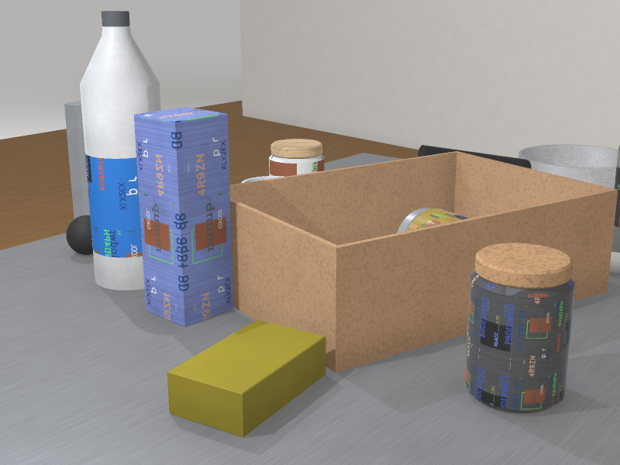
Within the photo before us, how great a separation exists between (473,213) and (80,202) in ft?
5.730

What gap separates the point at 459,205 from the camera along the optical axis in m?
1.164

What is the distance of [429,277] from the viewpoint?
0.823 m

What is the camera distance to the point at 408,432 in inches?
26.93

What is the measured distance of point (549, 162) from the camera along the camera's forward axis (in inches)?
52.49

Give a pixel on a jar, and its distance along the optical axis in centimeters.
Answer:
(519, 327), 68.5 centimeters

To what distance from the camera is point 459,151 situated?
1185mm

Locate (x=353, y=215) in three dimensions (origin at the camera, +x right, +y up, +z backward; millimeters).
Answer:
(54, 21, -1080)

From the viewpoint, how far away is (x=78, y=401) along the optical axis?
28.89 inches

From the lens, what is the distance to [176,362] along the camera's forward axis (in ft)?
2.651

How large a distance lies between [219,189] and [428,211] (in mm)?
253

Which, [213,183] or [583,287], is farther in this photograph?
[583,287]

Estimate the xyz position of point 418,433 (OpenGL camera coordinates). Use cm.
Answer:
(8.7, -16.0, -68.2)

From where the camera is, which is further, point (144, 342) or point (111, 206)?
point (111, 206)

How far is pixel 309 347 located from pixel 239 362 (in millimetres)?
66

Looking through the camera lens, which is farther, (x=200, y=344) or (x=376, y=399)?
(x=200, y=344)

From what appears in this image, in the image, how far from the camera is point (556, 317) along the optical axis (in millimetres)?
686

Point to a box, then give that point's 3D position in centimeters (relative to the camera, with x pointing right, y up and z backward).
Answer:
(246, 377), at (-5.1, -11.7, -69.2)

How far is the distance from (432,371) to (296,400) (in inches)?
5.32

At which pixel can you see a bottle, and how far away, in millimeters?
(113, 150), 945 millimeters
